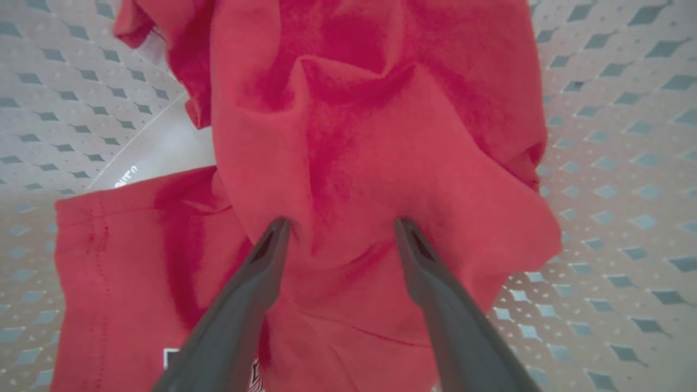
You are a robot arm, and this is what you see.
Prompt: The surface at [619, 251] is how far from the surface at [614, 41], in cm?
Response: 7.1

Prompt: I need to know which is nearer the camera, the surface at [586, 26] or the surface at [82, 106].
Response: surface at [586, 26]

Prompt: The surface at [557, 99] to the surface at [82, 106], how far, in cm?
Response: 21.0

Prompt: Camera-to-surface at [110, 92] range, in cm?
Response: 12.5

